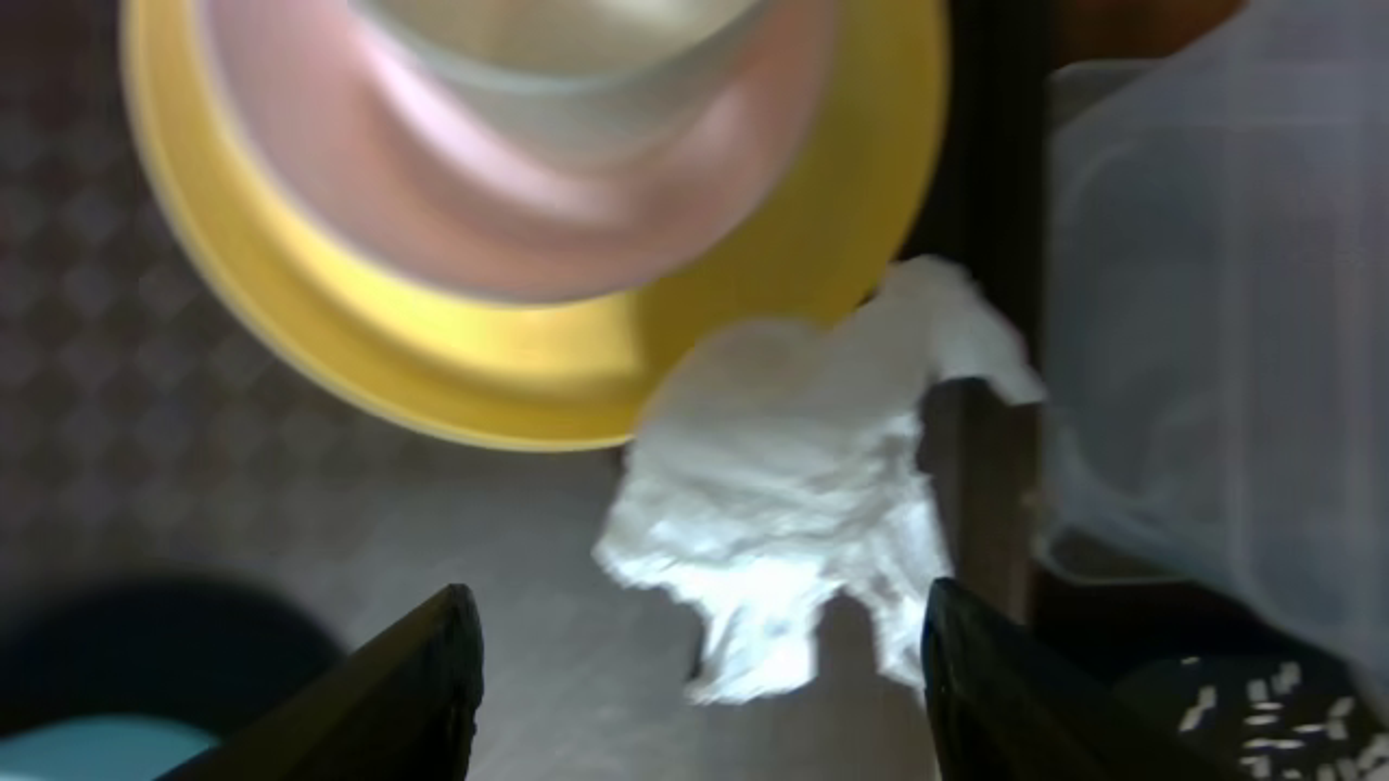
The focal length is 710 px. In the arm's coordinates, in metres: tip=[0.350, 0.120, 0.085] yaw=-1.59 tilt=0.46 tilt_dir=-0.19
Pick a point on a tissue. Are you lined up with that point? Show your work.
Tissue: pixel (773, 508)
Where the gripper would land: (663, 547)
Offset right in the image: about 0.024 m
Offset up in the image: about 0.009 m
Image right, in the arm's axes = (cos(yaw), sin(yaw)) = (cos(-1.59), sin(-1.59)) = (-0.019, -1.000)
Image up, in the arm's axes = (-sin(yaw), cos(yaw)) = (1.000, -0.019)
Move = offset right * image right + offset up * image up = 0.024 * (-0.019, -1.000) + 0.009 * (1.000, -0.019) = (0.009, -0.024) m
Target = tip + move = (0.350, 0.120) + (0.009, -0.024) = (0.359, 0.096) m
Length of the move = sqrt(0.009^2 + (-0.024)^2) = 0.026 m
Lined up (within 0.02 m)? 0.026 >= 0.02, so no
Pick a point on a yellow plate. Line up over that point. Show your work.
Yellow plate: pixel (493, 376)
Where the gripper would land: (663, 547)
Offset right in the image: about -0.043 m
Offset up in the image: about 0.040 m
Image right, in the arm's axes = (cos(yaw), sin(yaw)) = (cos(-1.59), sin(-1.59)) = (-0.019, -1.000)
Image up, in the arm's axes = (-sin(yaw), cos(yaw)) = (1.000, -0.019)
Move = offset right * image right + offset up * image up = -0.043 * (-0.019, -1.000) + 0.040 * (1.000, -0.019) = (0.041, 0.042) m
Target = tip + move = (0.350, 0.120) + (0.041, 0.042) = (0.391, 0.162) m
Length of the move = sqrt(0.041^2 + 0.042^2) = 0.059 m
Lined up before moving (within 0.02 m)? 0.059 >= 0.02, so no
